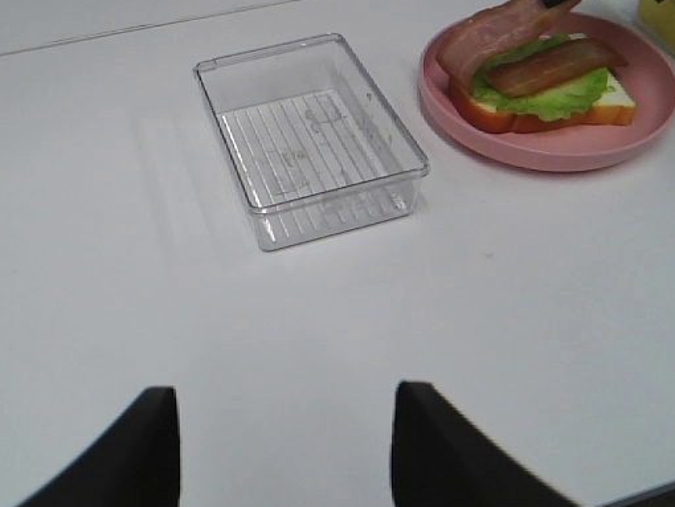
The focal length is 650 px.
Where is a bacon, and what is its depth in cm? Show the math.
Pixel: (527, 76)
Edge pixels: (491, 85), (610, 48)
Apparent size = √((610 − 491)² + (85 − 48)²) = 125 px
Physical size ≈ 10.7 cm
Depth = focal length × physical size ÷ apparent size = 650 × 10.7 ÷ 125 = 55.6 cm
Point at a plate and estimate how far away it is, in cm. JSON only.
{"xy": [571, 148], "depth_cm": 52.6}
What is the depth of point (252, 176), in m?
0.531
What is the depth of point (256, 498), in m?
0.358
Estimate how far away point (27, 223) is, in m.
0.507
